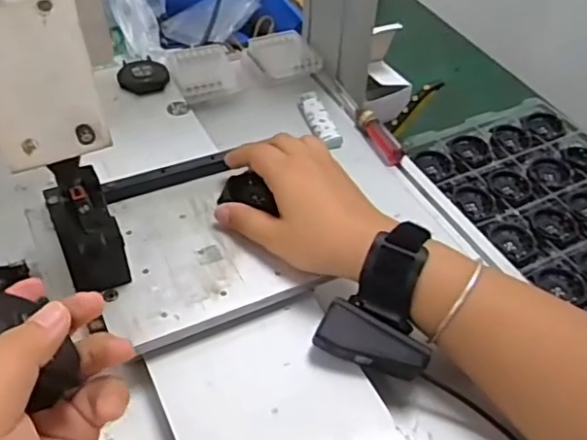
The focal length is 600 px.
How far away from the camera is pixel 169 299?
0.391 m

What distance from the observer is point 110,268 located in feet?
1.220

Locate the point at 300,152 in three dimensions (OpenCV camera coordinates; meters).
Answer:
(0.006, -0.046, 0.418)

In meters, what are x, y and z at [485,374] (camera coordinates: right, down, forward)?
(0.118, 0.095, 0.362)

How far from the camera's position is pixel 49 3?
27.8cm

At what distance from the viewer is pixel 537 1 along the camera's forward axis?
1.455 meters

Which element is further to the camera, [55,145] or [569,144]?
[569,144]

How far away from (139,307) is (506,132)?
0.532 meters

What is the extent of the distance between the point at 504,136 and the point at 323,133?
28.7 centimetres

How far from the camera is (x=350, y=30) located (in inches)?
23.76

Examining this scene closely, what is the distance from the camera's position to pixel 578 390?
330mm

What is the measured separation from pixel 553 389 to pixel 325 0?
1.461 ft

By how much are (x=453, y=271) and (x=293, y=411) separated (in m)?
0.132

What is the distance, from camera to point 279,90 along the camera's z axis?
62.9 cm

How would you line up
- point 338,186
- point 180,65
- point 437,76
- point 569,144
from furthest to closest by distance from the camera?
point 437,76, point 569,144, point 180,65, point 338,186

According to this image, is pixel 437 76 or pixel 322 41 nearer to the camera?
pixel 322 41

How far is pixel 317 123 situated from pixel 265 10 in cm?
44.6

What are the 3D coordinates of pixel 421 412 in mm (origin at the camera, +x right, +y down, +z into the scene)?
(83, 124, 384)

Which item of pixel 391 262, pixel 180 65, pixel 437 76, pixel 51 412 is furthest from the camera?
pixel 437 76

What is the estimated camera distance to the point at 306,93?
61.6 cm

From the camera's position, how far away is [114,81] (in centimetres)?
58.9

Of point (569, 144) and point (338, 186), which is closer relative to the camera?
point (338, 186)

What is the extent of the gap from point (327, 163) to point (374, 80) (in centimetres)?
42.8
